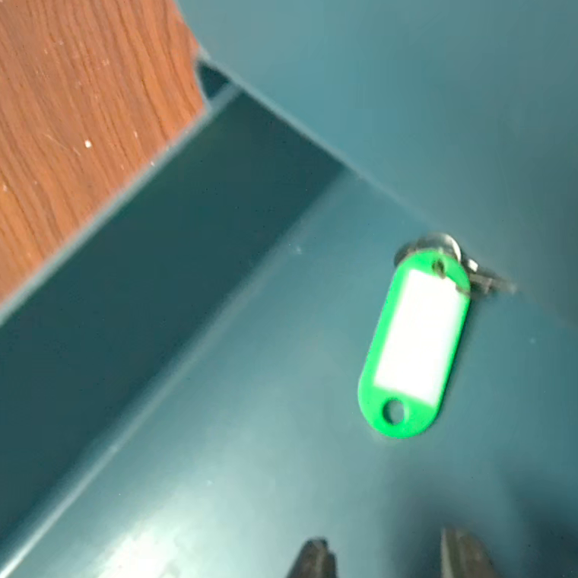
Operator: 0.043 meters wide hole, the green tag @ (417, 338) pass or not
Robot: yes
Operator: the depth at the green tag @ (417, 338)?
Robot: Close to 148 millimeters.
